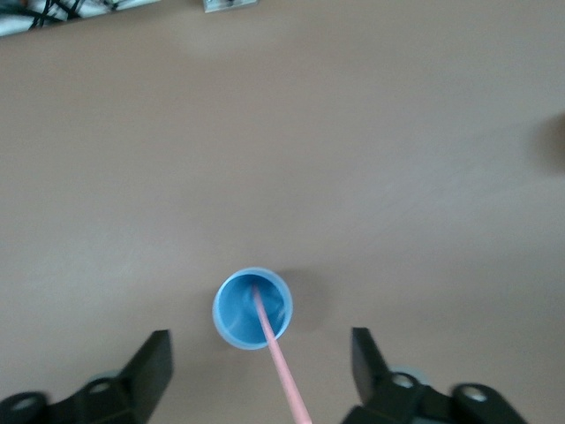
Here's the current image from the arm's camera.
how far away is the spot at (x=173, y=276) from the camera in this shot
45.3 centimetres

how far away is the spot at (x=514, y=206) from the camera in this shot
44.8 centimetres

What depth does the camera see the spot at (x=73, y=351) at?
44.5 centimetres

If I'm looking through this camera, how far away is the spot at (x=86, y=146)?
48.0 centimetres

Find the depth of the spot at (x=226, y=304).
37.9 centimetres

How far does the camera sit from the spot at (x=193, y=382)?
43.5 centimetres

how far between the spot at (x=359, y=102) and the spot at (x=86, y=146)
39.0 centimetres

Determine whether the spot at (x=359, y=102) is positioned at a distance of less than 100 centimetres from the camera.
yes

